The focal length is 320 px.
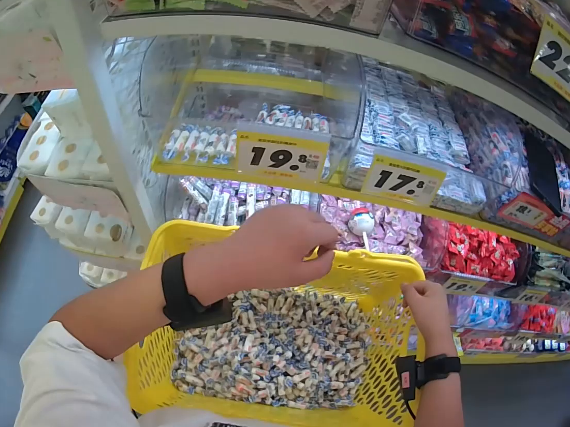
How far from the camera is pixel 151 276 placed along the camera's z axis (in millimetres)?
281

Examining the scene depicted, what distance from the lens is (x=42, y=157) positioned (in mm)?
422

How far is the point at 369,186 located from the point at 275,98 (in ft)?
2.10

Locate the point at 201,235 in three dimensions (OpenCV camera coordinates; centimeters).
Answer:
(-13.9, 3.6, 51.4)

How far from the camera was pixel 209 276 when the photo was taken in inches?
11.11

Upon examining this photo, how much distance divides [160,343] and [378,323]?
433mm

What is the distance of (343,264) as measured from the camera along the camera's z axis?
1.689 feet

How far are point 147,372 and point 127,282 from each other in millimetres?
240

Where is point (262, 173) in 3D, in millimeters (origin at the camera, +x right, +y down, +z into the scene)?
(-26, -48, 372)

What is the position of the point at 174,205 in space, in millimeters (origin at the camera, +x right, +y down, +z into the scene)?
(-203, -17, 563)

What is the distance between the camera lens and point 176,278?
10.98 inches

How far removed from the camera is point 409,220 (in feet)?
1.98

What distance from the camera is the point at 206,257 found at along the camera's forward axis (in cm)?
29.1

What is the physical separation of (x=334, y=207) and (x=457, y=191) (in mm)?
234

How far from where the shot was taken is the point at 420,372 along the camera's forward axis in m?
0.41

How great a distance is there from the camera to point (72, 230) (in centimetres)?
55.6
